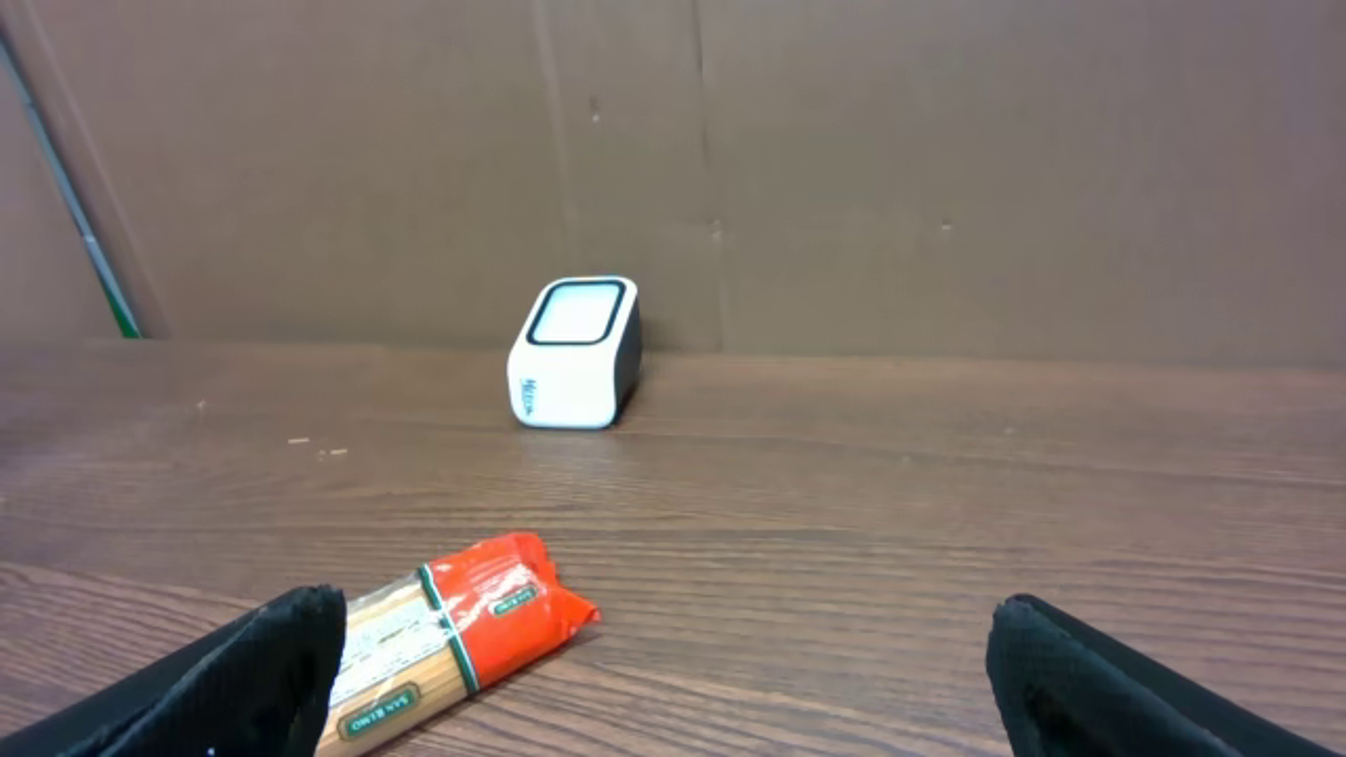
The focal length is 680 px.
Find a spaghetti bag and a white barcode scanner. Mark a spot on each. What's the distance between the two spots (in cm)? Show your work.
Spaghetti bag: pixel (478, 612), depth: about 32.0 cm
White barcode scanner: pixel (573, 371), depth: about 52.7 cm
Gap in the image plane: about 11.6 cm
Depth gap = 52.7 - 32.0 = 20.7 cm
Total distance = sqrt(gap in the image plane^2 + depth gap^2) = sqrt(11.6^2 + 20.7^2) = 23.7 cm
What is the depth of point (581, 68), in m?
0.591
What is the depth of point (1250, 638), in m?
0.303
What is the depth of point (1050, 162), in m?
0.508
